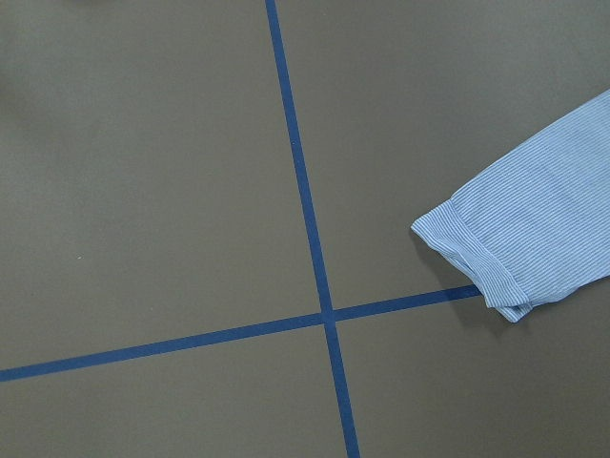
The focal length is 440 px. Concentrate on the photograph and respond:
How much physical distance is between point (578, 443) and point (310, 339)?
22.7 centimetres

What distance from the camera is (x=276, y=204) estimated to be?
1.344 ft

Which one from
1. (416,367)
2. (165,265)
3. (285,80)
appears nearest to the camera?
(416,367)

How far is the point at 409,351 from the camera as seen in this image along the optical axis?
37.3 cm

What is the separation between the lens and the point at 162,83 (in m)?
0.447

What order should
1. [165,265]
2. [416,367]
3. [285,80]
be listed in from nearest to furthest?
[416,367], [165,265], [285,80]

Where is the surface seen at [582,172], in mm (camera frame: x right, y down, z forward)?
(245, -52, 391)

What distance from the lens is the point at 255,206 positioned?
41.1 centimetres

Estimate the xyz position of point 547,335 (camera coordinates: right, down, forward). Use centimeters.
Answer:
(20.1, 8.6, 36.7)

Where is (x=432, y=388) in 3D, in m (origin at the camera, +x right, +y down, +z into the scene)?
(0.104, 0.130, 0.366)

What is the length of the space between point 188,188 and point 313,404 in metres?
0.225

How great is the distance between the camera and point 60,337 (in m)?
0.400

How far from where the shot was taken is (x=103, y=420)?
15.04 inches

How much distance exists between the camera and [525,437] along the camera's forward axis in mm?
352

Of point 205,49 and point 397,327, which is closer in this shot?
point 397,327

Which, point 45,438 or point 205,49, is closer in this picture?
point 45,438

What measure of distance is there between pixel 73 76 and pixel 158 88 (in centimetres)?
9.4

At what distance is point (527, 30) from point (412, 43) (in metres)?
0.111

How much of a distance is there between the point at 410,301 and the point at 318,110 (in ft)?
0.651

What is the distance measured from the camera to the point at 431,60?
428 millimetres

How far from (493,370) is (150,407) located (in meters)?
0.291

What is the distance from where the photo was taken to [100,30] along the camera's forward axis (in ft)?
1.531

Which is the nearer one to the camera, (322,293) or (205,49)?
(322,293)
